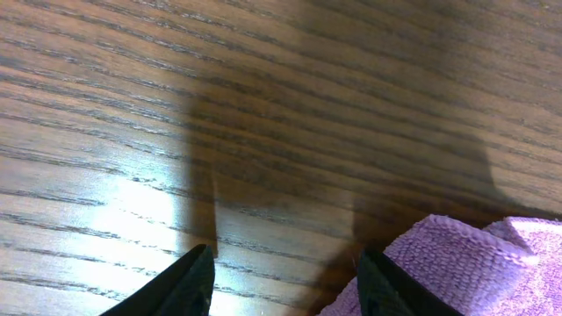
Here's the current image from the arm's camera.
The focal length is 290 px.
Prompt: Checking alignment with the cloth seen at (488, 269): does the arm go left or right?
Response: Looks like right.

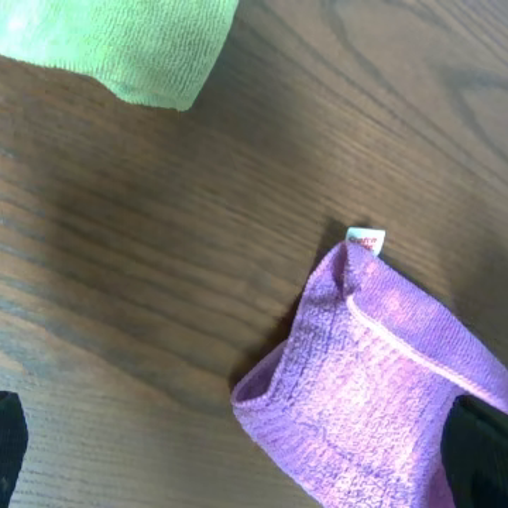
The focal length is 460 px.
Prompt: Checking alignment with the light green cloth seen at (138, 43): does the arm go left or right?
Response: Looks like left.

